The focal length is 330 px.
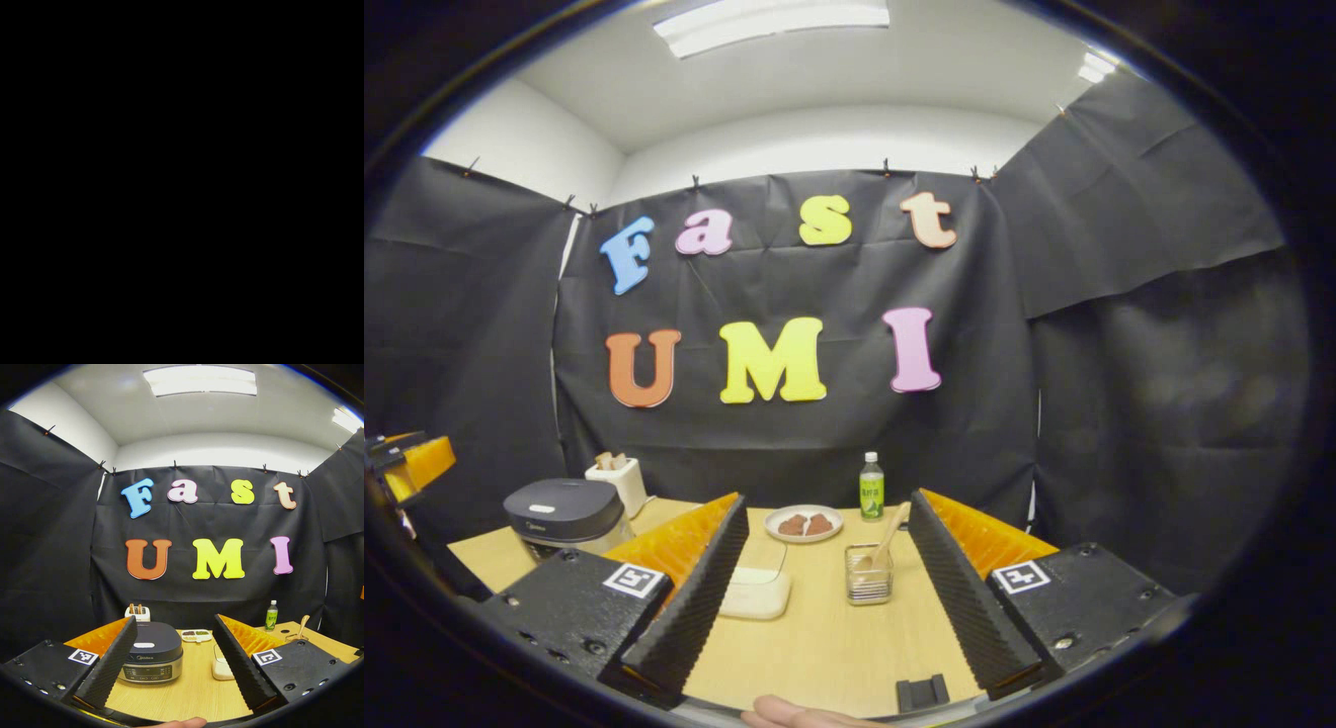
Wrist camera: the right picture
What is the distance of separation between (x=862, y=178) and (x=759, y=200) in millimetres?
413

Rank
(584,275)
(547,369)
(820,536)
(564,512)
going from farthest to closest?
(584,275)
(547,369)
(820,536)
(564,512)

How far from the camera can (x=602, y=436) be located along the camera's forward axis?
887 millimetres

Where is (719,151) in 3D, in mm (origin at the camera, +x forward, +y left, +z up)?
(1518, 784, 1571)

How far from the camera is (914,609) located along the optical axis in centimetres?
35.5

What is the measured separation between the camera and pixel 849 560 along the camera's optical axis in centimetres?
42.4

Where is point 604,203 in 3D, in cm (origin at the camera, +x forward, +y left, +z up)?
(99.2, 111.3, 88.0)

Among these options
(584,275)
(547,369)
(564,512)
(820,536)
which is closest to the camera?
(564,512)

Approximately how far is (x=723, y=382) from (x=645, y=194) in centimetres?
105.6

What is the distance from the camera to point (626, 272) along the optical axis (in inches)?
38.56

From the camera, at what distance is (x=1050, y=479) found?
2.843 feet

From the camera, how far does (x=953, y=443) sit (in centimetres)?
100.0

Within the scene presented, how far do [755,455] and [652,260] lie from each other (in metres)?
0.896

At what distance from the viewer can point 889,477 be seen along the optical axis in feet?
3.229

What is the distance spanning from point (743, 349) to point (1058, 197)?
1.182m

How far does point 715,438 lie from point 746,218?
0.894 meters

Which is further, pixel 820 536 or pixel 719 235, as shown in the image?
pixel 719 235

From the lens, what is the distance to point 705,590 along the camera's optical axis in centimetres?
6.8

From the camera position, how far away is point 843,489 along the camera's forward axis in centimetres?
97.6

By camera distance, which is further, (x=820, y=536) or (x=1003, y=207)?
(x=1003, y=207)

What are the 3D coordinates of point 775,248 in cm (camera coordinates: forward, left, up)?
(104.5, 25.5, 46.2)

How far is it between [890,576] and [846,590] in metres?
0.101

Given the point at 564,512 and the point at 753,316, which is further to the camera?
the point at 753,316
